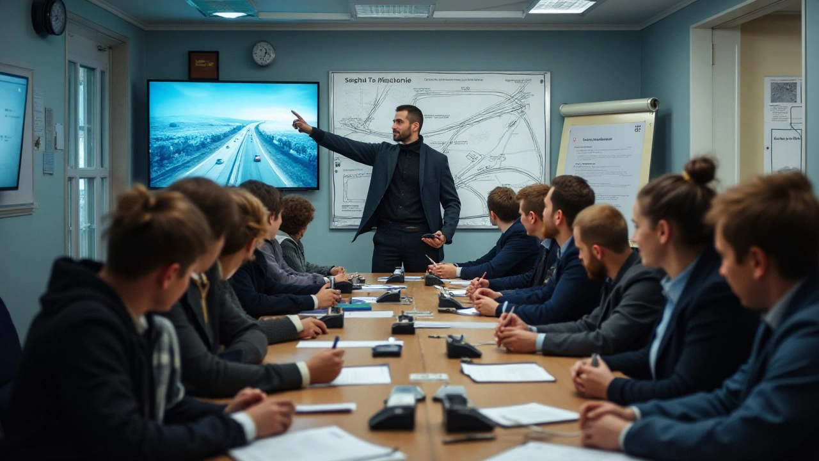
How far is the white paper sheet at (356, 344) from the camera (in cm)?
245.5
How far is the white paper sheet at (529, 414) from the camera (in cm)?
162.6
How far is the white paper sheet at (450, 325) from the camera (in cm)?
283.4
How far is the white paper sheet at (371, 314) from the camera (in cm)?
306.1
